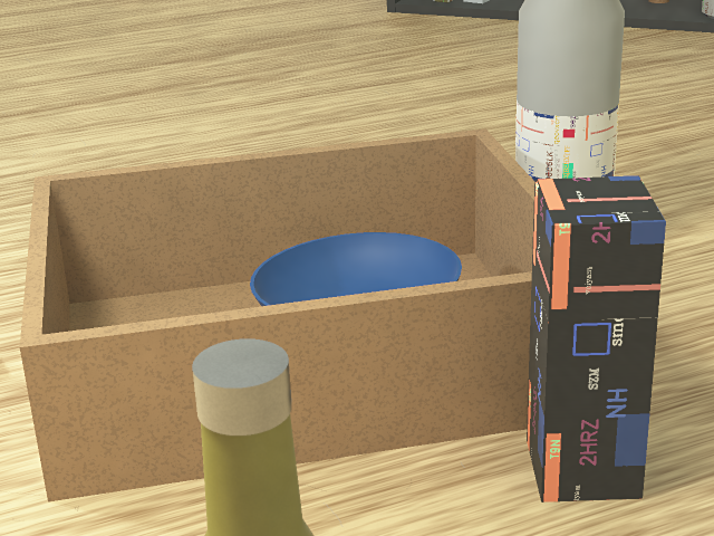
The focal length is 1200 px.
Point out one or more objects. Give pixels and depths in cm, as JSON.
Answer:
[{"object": "box", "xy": [592, 335], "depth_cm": 73.4}]

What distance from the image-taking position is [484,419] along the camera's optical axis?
0.85 m

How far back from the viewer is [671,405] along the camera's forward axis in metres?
0.89

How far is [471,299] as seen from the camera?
31.92 inches

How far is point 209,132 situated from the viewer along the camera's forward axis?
1.47 meters

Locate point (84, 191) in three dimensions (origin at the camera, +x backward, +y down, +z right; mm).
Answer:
(-1022, -65, -232)

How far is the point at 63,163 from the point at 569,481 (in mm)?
814

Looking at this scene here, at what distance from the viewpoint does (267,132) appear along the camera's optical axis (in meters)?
1.46

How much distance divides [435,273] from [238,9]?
1.15 m

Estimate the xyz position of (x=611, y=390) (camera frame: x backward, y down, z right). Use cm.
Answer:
(-75.2, 7.6, 16.0)

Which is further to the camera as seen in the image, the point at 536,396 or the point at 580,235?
the point at 536,396

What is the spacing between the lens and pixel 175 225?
1052 mm

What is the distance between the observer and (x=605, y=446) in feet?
2.53

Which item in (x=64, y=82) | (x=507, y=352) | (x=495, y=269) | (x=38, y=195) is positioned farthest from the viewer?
(x=64, y=82)

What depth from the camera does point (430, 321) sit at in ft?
2.66

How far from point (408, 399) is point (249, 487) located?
1.523 feet

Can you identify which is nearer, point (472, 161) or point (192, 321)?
point (192, 321)

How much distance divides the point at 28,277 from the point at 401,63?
94.9cm
